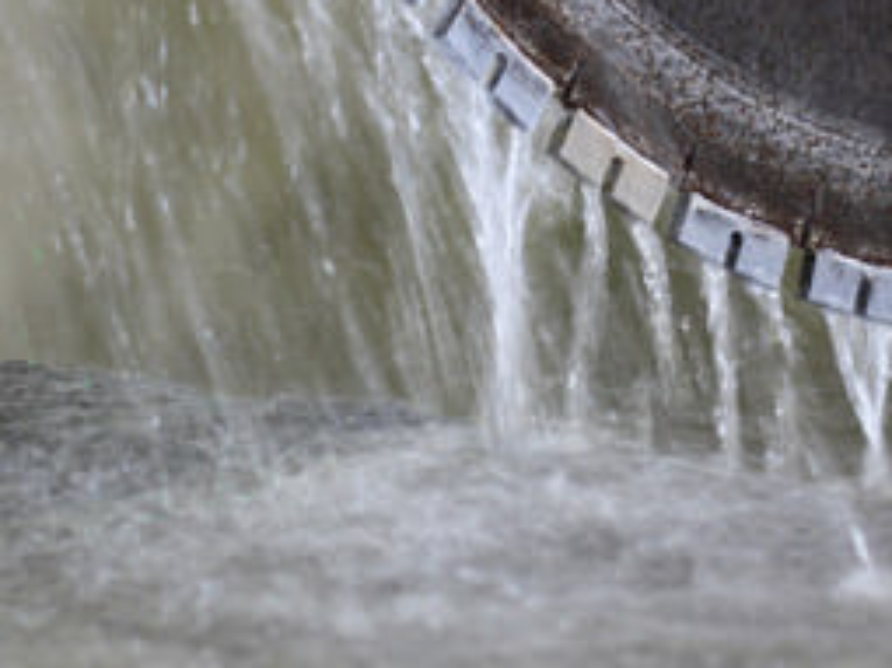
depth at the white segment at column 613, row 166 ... 99.1 cm.
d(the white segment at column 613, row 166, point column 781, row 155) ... 6.3 cm.
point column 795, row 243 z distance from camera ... 103.2 cm.
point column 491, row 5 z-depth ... 96.7 cm.
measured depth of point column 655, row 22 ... 100.1 cm.
